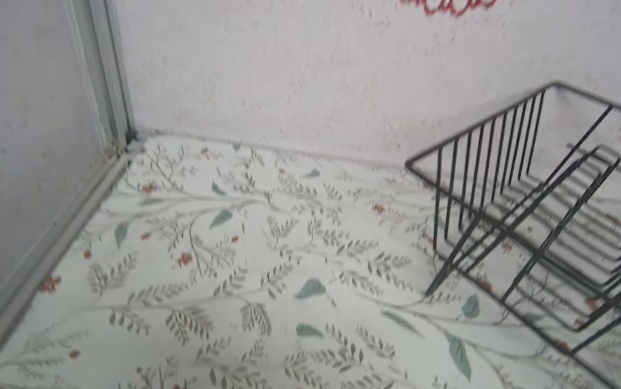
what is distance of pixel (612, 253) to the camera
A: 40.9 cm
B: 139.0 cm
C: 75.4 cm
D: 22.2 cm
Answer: A
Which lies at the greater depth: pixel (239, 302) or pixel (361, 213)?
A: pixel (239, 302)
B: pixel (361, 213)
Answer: B
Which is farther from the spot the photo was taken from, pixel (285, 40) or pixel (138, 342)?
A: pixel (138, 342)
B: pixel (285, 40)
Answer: B
